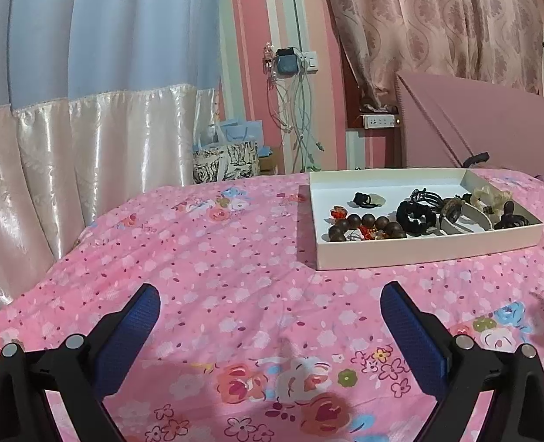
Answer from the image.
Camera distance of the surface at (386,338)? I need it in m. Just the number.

0.182

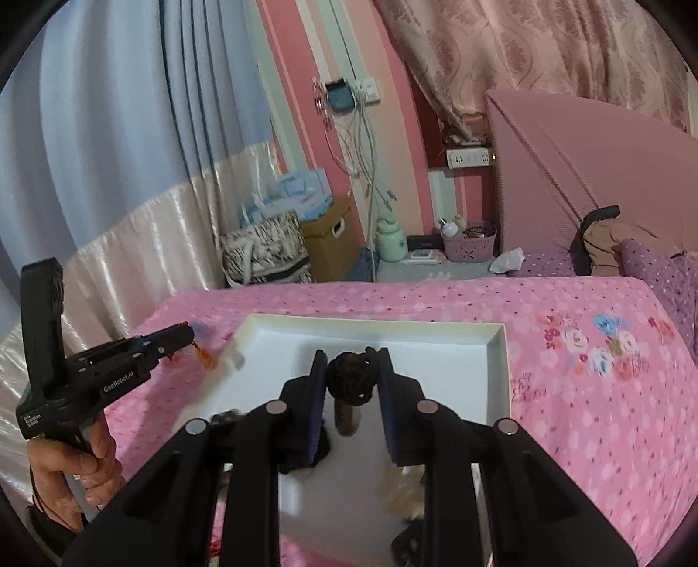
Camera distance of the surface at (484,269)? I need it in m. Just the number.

0.823

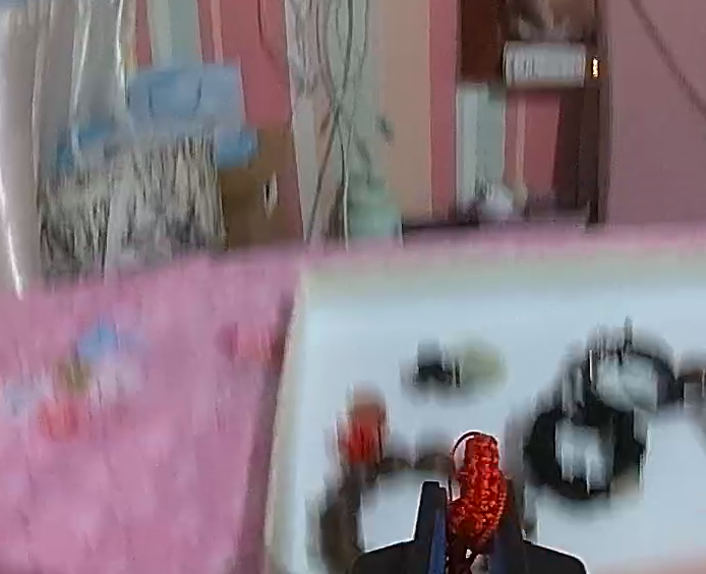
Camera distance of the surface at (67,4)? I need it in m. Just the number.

0.777

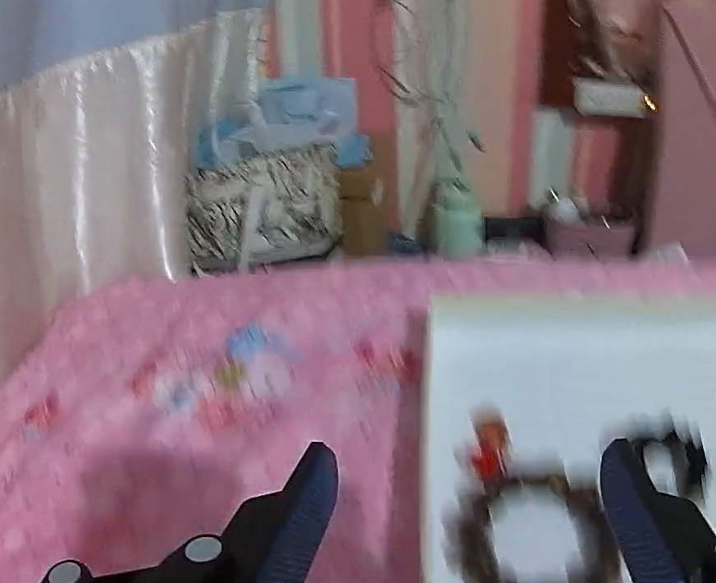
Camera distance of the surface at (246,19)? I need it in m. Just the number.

0.911

